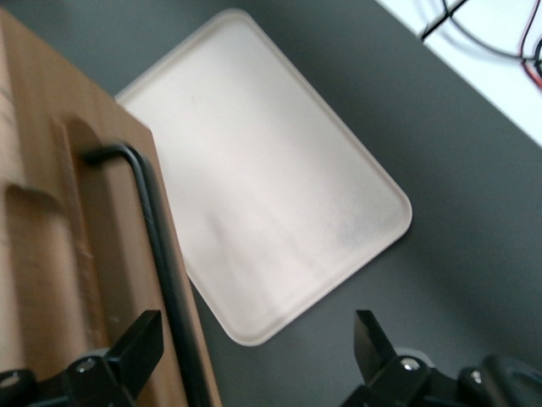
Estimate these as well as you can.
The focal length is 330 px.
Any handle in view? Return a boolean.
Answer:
true
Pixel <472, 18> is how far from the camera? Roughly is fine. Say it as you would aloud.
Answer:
forty-three centimetres
